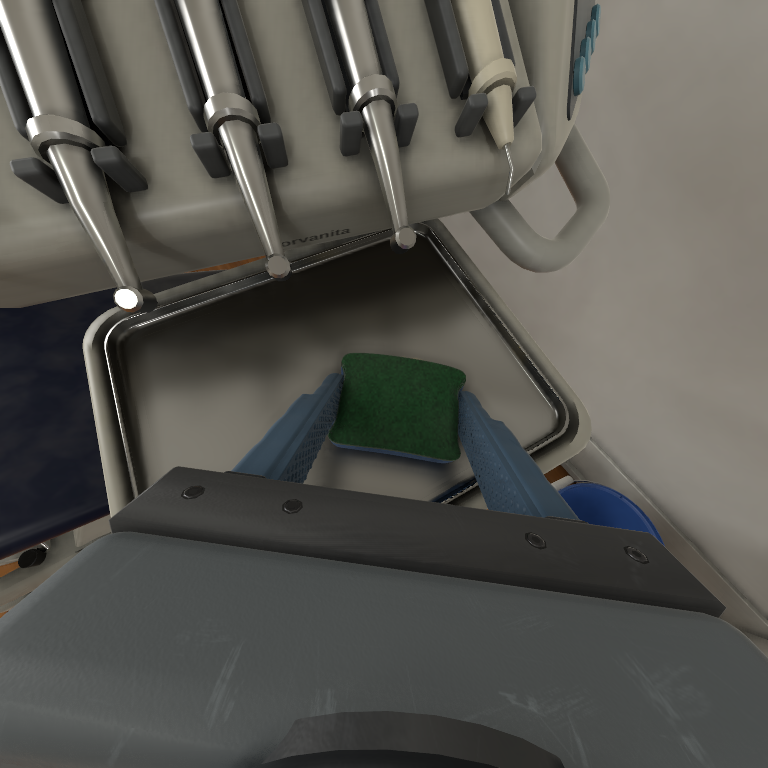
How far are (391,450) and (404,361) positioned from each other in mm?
62

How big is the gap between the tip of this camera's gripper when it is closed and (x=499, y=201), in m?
0.177

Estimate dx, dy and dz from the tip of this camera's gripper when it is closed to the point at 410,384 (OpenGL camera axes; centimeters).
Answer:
(0.7, 1.0, 1.2)

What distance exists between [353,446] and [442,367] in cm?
8.2

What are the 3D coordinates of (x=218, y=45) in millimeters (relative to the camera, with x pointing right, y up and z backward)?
(-69, 141, -119)

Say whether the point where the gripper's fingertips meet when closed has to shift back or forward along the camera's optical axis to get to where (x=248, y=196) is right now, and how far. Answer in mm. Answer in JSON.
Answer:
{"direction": "back", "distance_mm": 81}

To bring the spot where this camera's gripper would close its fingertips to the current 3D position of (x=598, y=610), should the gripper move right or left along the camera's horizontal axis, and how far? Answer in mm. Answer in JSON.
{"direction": "right", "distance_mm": 29}

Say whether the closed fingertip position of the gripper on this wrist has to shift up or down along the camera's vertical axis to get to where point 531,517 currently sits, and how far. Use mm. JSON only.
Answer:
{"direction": "down", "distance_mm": 25}

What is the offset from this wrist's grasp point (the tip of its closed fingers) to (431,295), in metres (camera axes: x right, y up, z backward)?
(0.033, 0.092, -0.057)

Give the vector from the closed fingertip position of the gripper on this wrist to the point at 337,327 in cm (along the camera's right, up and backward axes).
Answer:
(-5.1, 5.9, -4.0)

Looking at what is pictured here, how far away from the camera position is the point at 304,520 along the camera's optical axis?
0.065 meters

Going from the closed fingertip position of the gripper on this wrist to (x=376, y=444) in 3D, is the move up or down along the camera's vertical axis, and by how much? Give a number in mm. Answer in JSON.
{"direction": "down", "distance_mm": 28}

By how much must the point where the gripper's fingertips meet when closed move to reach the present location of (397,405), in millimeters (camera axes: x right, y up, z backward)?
(-2, -4, 18)

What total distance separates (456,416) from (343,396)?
0.253 ft

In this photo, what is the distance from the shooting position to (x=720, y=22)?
0.313 metres

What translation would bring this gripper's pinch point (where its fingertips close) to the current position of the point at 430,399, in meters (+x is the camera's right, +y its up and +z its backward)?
(0.020, 0.000, 0.015)

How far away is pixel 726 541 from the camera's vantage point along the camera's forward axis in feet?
2.086

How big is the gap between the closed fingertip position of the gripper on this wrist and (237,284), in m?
0.175

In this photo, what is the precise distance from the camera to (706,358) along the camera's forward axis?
19.11 inches

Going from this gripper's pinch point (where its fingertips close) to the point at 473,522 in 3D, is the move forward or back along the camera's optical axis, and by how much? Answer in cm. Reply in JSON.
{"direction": "back", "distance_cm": 13.7}
